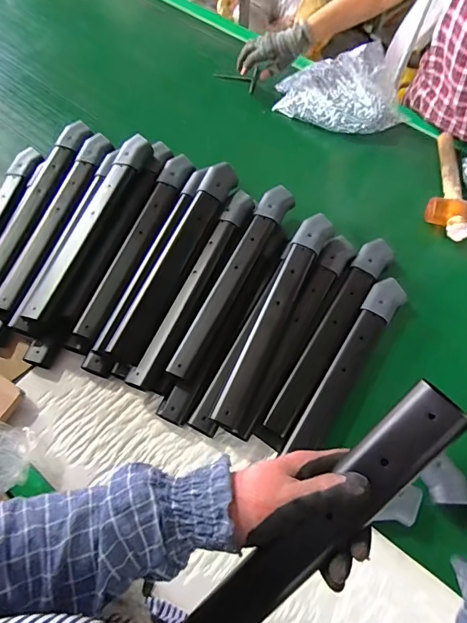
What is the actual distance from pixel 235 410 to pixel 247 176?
64.1cm

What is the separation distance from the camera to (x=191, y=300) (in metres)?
0.657

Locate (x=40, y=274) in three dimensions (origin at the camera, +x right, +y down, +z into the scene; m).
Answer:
(-0.311, -0.060, 0.669)

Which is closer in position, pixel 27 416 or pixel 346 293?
pixel 27 416

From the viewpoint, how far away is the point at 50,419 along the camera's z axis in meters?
0.610

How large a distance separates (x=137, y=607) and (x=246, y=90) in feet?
3.366

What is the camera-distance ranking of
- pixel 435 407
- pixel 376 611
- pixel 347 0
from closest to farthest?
pixel 435 407
pixel 376 611
pixel 347 0

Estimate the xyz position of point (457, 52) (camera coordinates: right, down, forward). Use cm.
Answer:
(39.8, -46.1, 73.6)

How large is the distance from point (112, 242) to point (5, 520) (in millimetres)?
485

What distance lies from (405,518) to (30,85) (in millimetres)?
1191

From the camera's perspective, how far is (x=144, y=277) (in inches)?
26.07

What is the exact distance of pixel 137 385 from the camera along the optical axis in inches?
23.49

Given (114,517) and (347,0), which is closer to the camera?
(114,517)

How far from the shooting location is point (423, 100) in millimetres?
903

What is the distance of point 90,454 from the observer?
23.30 inches

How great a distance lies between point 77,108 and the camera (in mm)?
973

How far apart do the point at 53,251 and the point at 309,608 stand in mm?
636

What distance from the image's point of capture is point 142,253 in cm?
69.4

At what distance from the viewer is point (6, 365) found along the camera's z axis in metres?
0.650

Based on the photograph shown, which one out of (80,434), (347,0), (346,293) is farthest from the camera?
(347,0)

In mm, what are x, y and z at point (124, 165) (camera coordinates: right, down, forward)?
(-198, -264, 748)

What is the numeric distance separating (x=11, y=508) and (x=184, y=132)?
889mm
